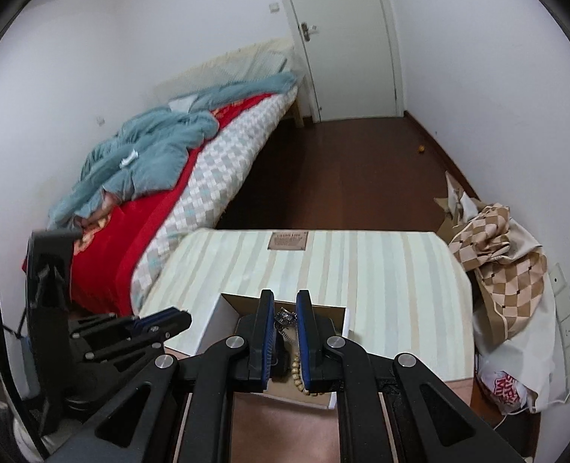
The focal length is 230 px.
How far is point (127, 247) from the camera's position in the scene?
480 millimetres

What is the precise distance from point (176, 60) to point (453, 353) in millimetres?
2838

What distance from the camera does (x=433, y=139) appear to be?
1.38m

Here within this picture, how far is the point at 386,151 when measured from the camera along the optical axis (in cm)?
150.4

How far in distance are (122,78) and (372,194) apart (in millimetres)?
2654

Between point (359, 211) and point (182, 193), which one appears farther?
point (359, 211)

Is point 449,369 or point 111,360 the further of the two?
point 449,369

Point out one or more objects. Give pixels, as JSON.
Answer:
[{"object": "bead bracelet", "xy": [297, 373]}, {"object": "thin dark chain", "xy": [284, 321]}]

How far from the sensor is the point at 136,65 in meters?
1.69

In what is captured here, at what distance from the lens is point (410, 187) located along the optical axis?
3.864ft

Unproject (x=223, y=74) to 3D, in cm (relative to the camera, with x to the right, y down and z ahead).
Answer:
(-58.9, -151.0, 179.4)

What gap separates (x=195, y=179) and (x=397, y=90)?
211.7 cm

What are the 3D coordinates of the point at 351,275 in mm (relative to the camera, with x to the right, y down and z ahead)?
(110, 72, 369)

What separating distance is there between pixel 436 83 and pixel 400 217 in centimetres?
101.8

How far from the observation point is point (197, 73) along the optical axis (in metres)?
1.81

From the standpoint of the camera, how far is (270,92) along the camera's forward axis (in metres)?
1.47

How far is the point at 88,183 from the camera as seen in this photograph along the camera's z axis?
762 mm

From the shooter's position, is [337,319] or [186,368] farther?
[337,319]
